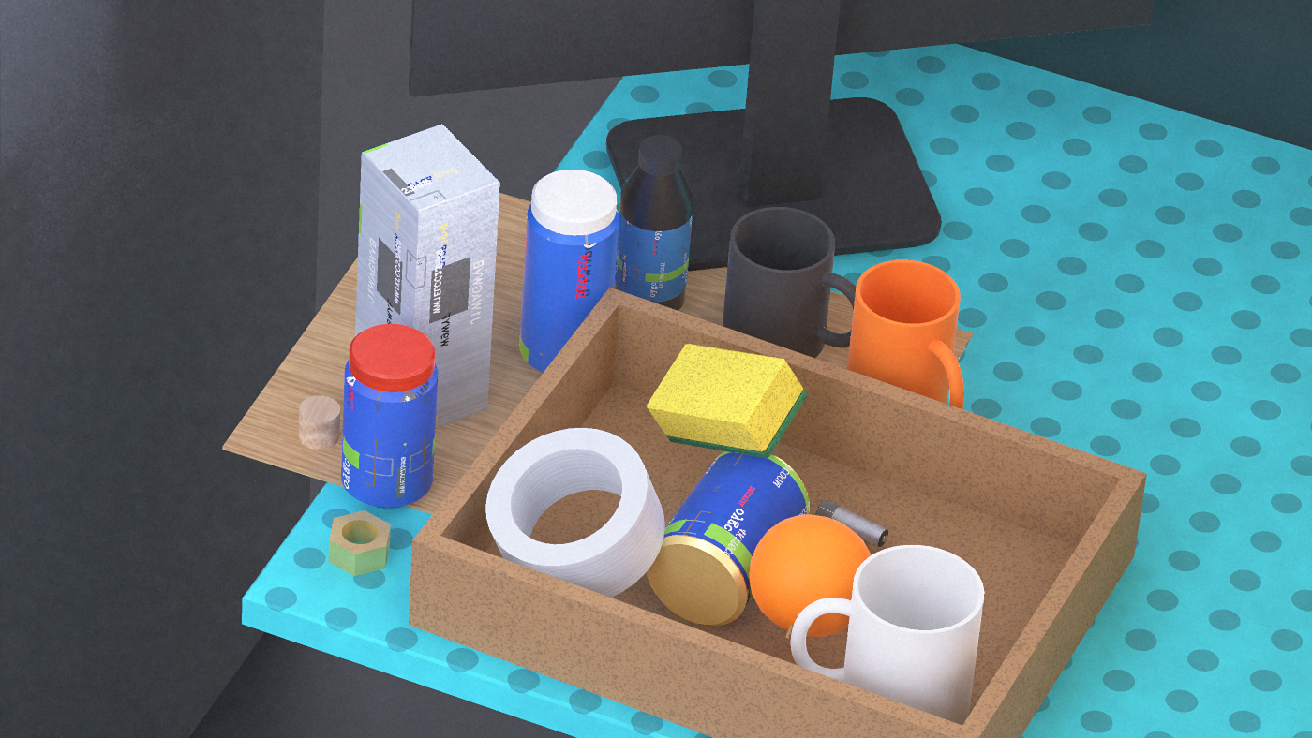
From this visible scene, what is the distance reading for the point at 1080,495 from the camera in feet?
12.977

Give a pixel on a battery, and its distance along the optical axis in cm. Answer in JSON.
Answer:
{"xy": [855, 523], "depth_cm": 396.9}

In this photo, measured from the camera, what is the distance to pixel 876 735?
3757mm

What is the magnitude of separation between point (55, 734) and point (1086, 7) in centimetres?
102.6

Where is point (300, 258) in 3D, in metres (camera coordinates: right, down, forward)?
(-0.291, -0.091, 4.807)

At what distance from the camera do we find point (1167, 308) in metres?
4.195

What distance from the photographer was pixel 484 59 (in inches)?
162.35

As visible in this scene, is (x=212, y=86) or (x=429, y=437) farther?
(x=212, y=86)

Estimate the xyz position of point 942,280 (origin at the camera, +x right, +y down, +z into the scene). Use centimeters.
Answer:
(19.7, -6.1, 403.7)

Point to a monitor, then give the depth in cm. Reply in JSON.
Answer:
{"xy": [785, 97], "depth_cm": 417.7}

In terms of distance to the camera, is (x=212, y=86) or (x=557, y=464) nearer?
(x=557, y=464)

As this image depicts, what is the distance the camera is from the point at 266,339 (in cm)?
479.0

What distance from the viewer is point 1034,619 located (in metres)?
3.818

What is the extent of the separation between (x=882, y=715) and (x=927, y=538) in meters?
0.262

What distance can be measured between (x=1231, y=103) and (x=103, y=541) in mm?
946

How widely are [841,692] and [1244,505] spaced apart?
1.370 ft

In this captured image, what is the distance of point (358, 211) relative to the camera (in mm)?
5458

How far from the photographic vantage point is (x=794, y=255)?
4134 mm

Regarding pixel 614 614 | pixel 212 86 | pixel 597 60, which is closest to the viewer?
pixel 614 614
